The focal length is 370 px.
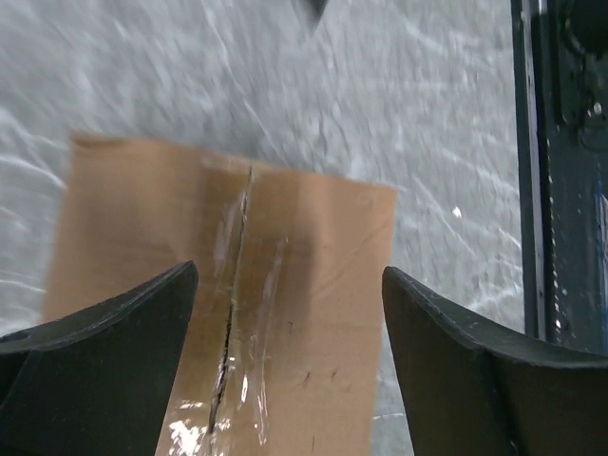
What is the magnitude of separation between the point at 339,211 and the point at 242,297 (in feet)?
0.217

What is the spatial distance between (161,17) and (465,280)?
33.3cm

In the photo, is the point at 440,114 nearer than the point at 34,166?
No

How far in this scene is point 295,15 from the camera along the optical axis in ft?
1.008

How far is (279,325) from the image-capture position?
0.606 feet

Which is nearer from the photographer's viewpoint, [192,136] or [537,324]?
[192,136]

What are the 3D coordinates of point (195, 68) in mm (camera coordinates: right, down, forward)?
(-82, -124, 283)

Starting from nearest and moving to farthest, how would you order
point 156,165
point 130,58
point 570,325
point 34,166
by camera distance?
point 156,165 < point 34,166 < point 130,58 < point 570,325

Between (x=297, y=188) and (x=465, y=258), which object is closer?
(x=297, y=188)

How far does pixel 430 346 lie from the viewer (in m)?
0.093

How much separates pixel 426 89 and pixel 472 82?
0.175 feet

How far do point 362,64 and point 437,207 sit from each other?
142 mm

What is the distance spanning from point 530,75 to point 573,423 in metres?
0.418

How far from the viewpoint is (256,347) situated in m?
0.181

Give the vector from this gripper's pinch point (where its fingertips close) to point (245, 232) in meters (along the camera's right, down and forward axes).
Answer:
(-0.022, -0.017, 0.033)

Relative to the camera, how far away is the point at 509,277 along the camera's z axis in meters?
0.349

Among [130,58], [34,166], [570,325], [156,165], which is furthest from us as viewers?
[570,325]

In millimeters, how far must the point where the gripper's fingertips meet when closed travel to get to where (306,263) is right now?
41

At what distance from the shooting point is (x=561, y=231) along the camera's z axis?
36.7 centimetres

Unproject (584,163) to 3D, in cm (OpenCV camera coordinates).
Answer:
(28.9, -6.8, 37.7)

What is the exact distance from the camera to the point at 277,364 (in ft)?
0.601

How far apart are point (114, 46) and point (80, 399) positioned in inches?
10.76

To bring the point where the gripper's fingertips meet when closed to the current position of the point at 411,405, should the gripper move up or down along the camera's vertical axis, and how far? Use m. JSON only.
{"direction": "down", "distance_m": 0.034}

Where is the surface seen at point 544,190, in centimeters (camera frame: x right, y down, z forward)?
(24.2, -4.0, 36.8)

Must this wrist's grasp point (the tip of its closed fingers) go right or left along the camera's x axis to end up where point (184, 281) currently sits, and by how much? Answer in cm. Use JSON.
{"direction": "left", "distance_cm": 3.7}

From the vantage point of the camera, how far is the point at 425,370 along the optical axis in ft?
0.320

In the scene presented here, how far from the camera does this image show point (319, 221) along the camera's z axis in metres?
0.192
